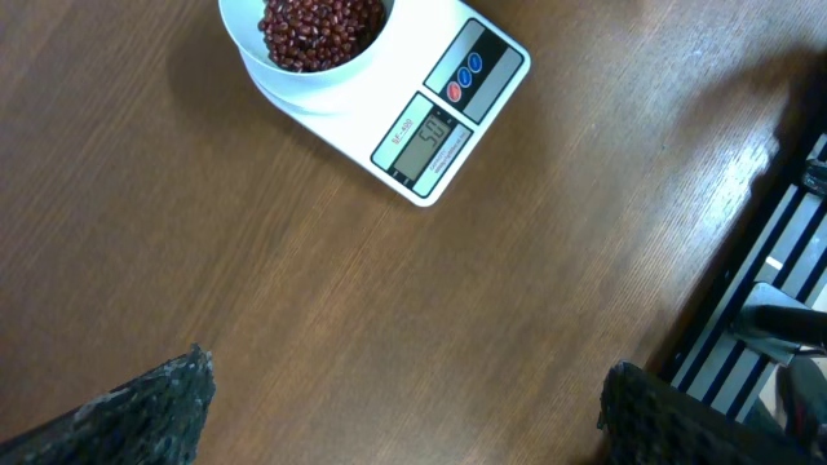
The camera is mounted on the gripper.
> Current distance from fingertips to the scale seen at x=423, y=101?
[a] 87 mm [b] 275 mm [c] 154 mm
[b]
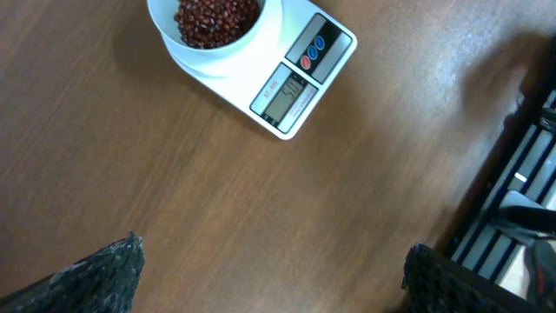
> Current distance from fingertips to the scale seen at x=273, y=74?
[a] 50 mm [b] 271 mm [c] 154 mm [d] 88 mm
[b]
